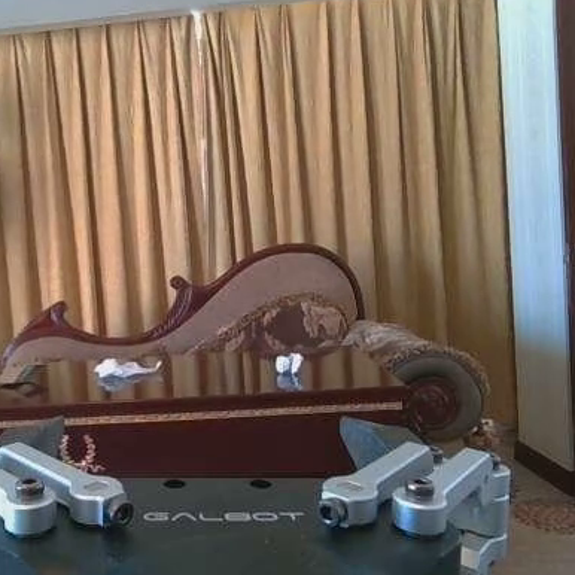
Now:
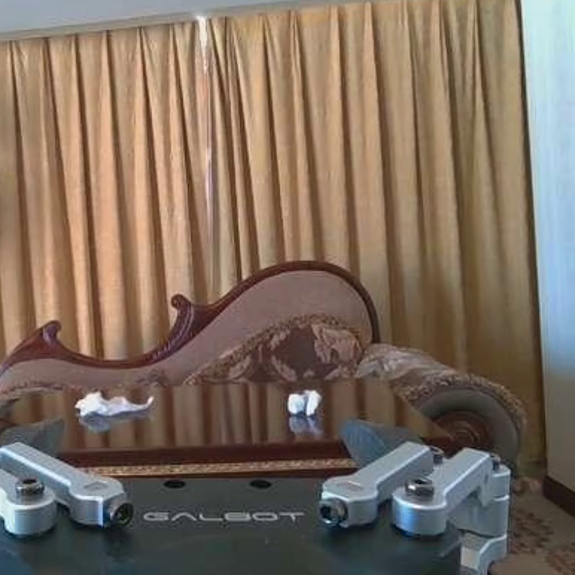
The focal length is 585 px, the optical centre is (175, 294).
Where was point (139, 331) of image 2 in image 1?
[139, 310]
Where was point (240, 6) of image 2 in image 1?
[235, 2]
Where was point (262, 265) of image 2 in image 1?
[255, 248]
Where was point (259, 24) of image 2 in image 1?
[252, 18]
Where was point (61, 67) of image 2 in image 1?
[63, 61]
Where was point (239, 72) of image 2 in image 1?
[232, 64]
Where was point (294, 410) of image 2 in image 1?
[281, 369]
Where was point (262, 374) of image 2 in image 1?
[256, 348]
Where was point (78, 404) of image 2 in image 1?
[96, 369]
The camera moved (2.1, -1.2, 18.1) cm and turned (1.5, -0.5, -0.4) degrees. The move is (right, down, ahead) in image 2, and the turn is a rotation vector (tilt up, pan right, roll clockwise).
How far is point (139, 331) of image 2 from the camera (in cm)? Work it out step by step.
In image 1: (139, 310)
Lens distortion: small
With the camera's turn undone = (139, 310) rotated by (-1.5, 0.5, 0.4) degrees = (144, 325)
Shift in y = 325 - 331 = -6 px, too small to triangulate
Depth ≈ 307.8 cm
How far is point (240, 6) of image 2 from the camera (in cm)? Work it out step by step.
In image 1: (235, 2)
Lens distortion: small
With the camera's turn undone = (235, 2) rotated by (-1.5, 0.5, 0.4) degrees = (241, 21)
Shift in y = 21 - 6 = 15 px
Pixels from centre = 21 - 294 = -273 px
Depth = (focal length * move down - pixels from centre * move ahead) / shift = (585 * (-1.2) - (-273) * 18.1) / 15 = (-702 - (-4941.3)) / 15 = 4239.3 / 15 = 282.6 cm
